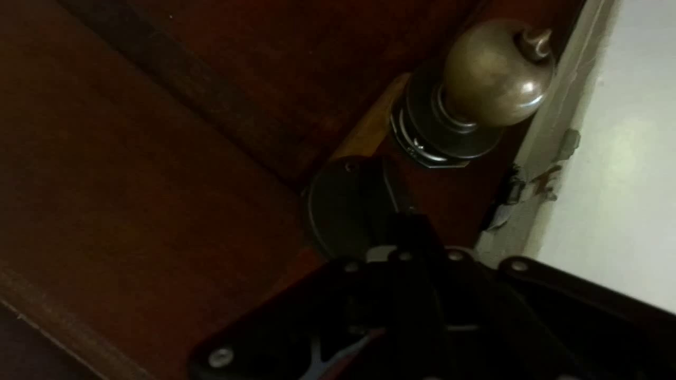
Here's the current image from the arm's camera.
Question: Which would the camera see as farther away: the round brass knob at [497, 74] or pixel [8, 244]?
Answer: The round brass knob at [497, 74]

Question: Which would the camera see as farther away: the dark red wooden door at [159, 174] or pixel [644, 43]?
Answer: Pixel [644, 43]

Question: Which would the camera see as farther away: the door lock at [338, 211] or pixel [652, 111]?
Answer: Pixel [652, 111]

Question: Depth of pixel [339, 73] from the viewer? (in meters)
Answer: 0.250 m

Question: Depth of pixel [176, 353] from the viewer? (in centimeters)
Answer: 14.8 cm

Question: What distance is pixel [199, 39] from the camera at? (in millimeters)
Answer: 222 mm

